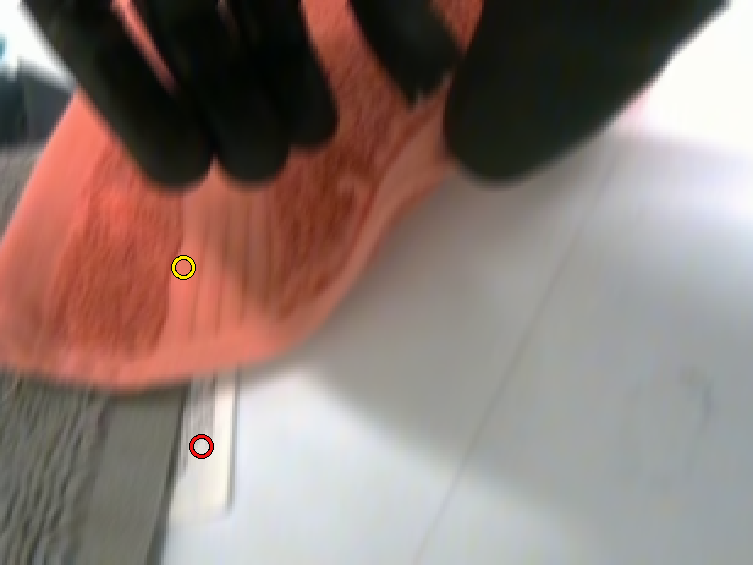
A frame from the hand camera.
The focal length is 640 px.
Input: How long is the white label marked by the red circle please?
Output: Approximately 3.0 centimetres
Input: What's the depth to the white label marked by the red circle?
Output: Approximately 14.2 centimetres
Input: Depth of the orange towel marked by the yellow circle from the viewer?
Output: Approximately 15.4 centimetres
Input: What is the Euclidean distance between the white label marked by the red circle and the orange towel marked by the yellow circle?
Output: Approximately 4.1 centimetres
